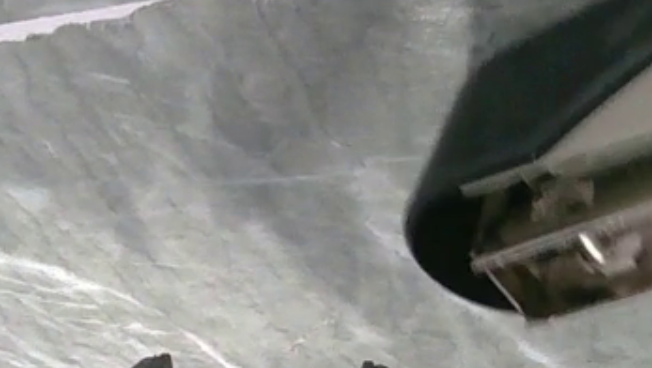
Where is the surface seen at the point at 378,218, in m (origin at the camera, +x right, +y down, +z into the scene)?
(0.009, 0.006, 0.140)

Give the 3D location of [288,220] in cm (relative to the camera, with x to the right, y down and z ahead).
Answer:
(-0.7, 0.7, 14.7)

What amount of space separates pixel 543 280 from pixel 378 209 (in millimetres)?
40

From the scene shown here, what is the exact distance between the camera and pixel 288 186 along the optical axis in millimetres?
140

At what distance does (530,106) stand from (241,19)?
43 millimetres

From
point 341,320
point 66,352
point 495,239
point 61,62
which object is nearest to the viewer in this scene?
point 495,239

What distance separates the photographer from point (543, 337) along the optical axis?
5.95 inches

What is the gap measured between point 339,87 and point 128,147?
44 mm

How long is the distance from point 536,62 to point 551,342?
6.8 centimetres

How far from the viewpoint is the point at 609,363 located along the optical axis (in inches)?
5.95

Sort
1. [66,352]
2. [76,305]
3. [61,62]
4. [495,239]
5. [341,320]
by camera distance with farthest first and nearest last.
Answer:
[66,352] → [76,305] → [341,320] → [61,62] → [495,239]

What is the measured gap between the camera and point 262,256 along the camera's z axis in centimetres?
15.8

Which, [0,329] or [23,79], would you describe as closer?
[23,79]

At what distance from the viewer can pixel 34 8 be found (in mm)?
126

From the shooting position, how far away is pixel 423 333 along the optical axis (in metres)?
0.16

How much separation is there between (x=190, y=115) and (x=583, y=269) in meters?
0.07

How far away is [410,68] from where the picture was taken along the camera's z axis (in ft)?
0.38

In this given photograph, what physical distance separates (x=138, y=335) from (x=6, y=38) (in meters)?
0.09

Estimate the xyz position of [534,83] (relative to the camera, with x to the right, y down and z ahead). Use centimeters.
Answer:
(2.5, -1.2, 10.2)

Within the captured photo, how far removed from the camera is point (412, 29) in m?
0.11

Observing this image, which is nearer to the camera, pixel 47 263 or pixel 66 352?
pixel 47 263

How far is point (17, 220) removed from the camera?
17.3 cm
